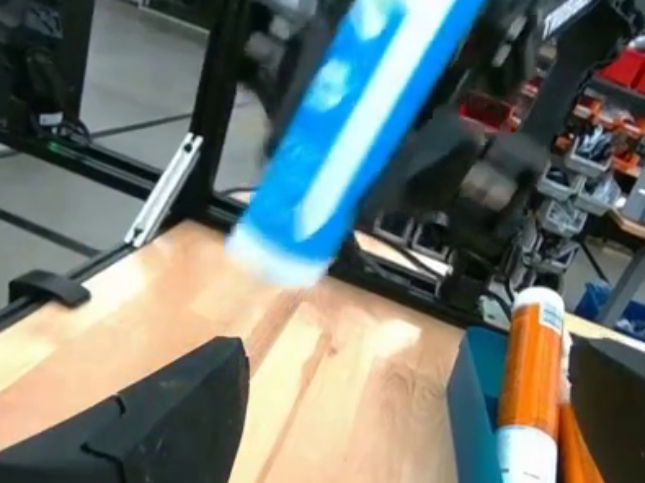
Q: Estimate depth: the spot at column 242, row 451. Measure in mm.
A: The camera is 376 mm from the spot at column 242, row 451.
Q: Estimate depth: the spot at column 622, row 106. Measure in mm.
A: The camera is 1830 mm from the spot at column 622, row 106.
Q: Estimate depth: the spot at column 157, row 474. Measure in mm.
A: The camera is 67 mm from the spot at column 157, row 474.
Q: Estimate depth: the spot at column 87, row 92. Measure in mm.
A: The camera is 3435 mm from the spot at column 87, row 92.
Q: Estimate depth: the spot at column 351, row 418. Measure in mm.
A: The camera is 439 mm from the spot at column 351, row 418.
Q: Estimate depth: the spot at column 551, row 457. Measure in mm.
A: The camera is 373 mm from the spot at column 551, row 457.
